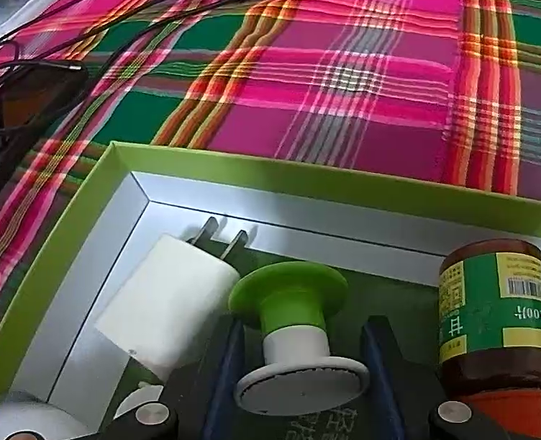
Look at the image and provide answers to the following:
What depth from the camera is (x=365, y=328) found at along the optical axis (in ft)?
0.36

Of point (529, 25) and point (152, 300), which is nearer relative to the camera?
point (152, 300)

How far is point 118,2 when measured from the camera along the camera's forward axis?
0.32 metres

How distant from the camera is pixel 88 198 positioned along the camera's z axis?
14.6cm

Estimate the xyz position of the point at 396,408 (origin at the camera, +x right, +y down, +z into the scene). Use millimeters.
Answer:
(24, 37, 78)

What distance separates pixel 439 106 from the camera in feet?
0.58

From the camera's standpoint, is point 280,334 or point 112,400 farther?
point 112,400

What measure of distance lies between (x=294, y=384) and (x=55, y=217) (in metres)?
0.14

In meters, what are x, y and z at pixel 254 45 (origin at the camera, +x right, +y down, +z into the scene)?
(-0.010, -0.095, 0.229)

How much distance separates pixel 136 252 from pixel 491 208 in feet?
0.41

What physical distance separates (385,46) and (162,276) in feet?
0.52

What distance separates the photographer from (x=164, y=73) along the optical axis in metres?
0.23

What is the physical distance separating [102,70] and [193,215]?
5.84 inches

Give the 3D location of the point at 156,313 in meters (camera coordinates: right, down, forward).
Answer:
(-0.033, 0.027, 0.124)

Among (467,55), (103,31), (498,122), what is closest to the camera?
(498,122)

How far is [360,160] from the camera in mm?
169

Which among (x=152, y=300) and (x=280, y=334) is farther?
(x=152, y=300)

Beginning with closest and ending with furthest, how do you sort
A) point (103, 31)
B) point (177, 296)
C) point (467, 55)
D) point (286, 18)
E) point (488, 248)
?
1. point (488, 248)
2. point (177, 296)
3. point (467, 55)
4. point (286, 18)
5. point (103, 31)

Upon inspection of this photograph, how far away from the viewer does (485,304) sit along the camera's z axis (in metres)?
0.10

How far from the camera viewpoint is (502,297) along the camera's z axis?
9.4 centimetres

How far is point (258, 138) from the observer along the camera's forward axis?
187 millimetres

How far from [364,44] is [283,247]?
12.5 centimetres

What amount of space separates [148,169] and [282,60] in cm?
10.0
